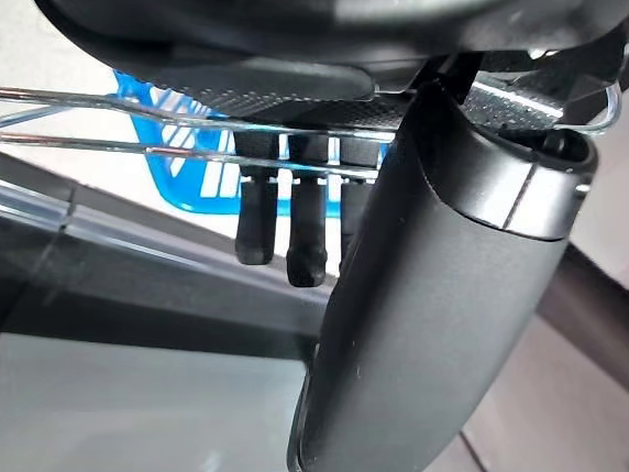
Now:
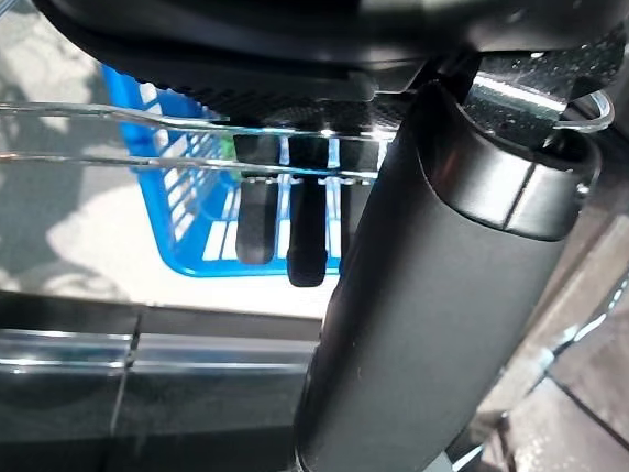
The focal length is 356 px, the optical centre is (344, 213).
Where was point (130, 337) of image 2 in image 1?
[67, 204]
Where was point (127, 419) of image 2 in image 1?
[47, 271]
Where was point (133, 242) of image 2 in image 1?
[87, 125]
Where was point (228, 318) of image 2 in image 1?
[154, 213]
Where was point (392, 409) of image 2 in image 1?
moved
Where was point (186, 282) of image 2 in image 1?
[125, 172]
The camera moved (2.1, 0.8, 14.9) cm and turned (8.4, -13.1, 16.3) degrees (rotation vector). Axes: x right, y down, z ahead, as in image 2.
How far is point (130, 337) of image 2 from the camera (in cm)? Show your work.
Same point in image 1: (67, 204)
Lens distortion: small
Without the rotation = (67, 204) rotated by (-8.4, 13.1, -16.3) degrees = (189, 313)
Parallax in x = 189 - 130 = 59 px
Pixels from centre = 189 - 344 = -155 px
Depth = (focal length · move right - pixels from centre · move ahead) / parallax = (356 · 2.1 - (-155) · 14.9) / 59 = (747.6 - (-2309.5)) / 59 = 3057.1 / 59 = 51.8 cm
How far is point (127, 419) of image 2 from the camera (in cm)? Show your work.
Same point in image 1: (47, 271)
Lens distortion: small
Without the rotation = (47, 271) rotated by (-8.4, 13.1, -16.3) degrees = (185, 378)
Parallax in x = 185 - 127 = 58 px
Pixels from centre = 185 - 344 = -159 px
Depth = (focal length · move right - pixels from centre · move ahead) / parallax = (356 · 2.1 - (-159) · 14.9) / 58 = (747.6 - (-2369.1)) / 58 = 3116.7 / 58 = 53.7 cm
